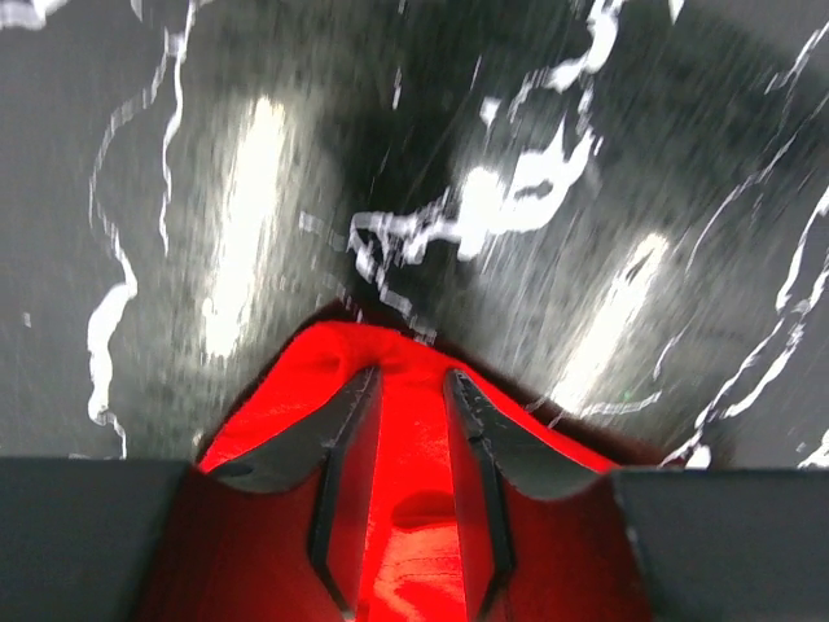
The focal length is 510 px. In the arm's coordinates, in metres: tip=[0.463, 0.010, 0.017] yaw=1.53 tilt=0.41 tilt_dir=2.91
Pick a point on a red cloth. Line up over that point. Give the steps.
Red cloth: at (412, 577)
Where the gripper would land: (409, 381)
Gap right in the picture ≈ 0.001 m
Gap up in the picture ≈ -0.079 m
Picture right, in the arm's axes = (cos(yaw), sin(yaw)) = (cos(1.53), sin(1.53)) = (0.041, 0.999)
Picture up, in the arm's axes = (-sin(yaw), cos(yaw)) = (-0.999, 0.041)
Move = gap right × picture right + gap up × picture up = 0.001 × (0.041, 0.999) + (-0.079) × (-0.999, 0.041) = (0.079, -0.002) m
Goal = tip + move = (0.463, 0.010) + (0.079, -0.002) = (0.542, 0.008) m
Distance to move = √(0.079² + (-0.002)²) = 0.079 m
Lined up before the move (within 0.02 m)? 0.079 ≥ 0.02, so no
